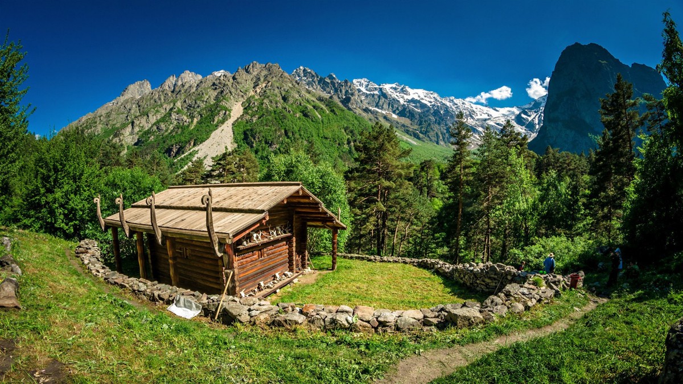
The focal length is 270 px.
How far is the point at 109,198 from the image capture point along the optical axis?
2120 cm

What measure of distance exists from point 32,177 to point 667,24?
3952cm

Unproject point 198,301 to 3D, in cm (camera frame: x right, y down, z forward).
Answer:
(-472, 362, 904)

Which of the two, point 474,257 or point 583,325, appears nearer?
point 583,325

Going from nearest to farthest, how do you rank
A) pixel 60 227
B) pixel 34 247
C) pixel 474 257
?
pixel 34 247 → pixel 60 227 → pixel 474 257

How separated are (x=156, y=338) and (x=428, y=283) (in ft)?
43.4

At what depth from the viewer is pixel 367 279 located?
1584cm

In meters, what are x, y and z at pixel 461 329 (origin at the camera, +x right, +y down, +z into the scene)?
(3.36, 3.84, 7.61)

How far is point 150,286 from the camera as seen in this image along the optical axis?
10484 millimetres

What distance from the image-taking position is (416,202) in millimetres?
39906

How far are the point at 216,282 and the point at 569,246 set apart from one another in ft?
67.2

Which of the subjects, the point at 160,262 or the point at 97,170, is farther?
the point at 97,170

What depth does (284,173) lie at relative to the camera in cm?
2562

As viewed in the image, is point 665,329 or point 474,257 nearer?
point 665,329

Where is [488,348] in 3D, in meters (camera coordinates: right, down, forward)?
(3.62, 3.85, 6.72)

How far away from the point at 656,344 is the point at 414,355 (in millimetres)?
4781

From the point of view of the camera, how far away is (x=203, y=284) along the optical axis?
40.1 feet

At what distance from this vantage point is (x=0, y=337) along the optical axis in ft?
16.4

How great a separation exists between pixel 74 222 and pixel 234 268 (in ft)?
59.5

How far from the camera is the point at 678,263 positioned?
11.9 m

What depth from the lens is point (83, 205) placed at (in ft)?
66.7

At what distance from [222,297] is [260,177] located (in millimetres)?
21313

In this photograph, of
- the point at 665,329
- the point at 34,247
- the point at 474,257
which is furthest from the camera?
the point at 474,257
